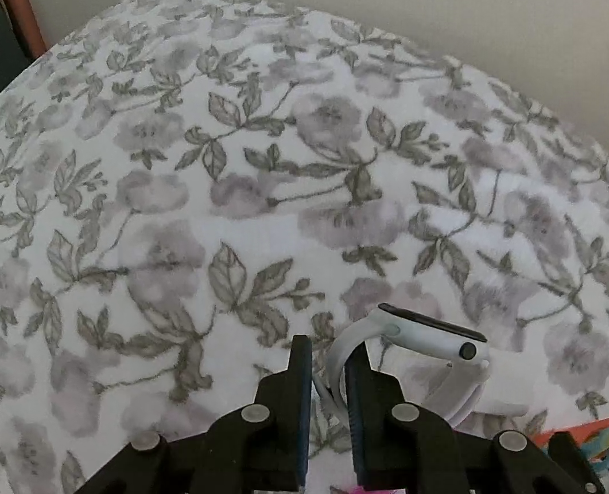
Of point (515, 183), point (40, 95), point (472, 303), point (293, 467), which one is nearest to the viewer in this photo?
point (293, 467)

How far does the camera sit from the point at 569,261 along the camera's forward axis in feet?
0.78

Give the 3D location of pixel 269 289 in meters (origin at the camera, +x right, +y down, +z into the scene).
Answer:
(-0.023, 0.027, 0.228)

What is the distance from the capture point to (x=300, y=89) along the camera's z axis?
319mm

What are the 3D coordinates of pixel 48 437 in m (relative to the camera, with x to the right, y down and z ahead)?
(-0.186, 0.133, 0.174)

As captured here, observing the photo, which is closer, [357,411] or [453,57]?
[357,411]

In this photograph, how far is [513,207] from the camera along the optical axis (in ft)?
0.84

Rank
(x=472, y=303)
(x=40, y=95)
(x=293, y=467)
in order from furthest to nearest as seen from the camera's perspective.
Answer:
1. (x=40, y=95)
2. (x=472, y=303)
3. (x=293, y=467)

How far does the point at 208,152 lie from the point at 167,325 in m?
0.15

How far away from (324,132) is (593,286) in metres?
0.27

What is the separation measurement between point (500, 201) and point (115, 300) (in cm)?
30.9

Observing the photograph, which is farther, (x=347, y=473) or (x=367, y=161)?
(x=367, y=161)

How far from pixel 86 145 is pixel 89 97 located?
0.291 feet

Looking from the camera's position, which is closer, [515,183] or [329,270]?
[329,270]

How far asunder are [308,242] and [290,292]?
3.7 cm

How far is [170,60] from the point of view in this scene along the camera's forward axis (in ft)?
1.15

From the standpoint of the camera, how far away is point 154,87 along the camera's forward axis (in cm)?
32.7

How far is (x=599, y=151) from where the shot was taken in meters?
0.30

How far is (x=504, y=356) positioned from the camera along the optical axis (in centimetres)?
20.6

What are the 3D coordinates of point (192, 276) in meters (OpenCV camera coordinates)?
(-0.076, 0.020, 0.231)

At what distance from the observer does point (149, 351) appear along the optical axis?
208 mm

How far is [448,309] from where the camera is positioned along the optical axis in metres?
0.22

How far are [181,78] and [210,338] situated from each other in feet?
0.91
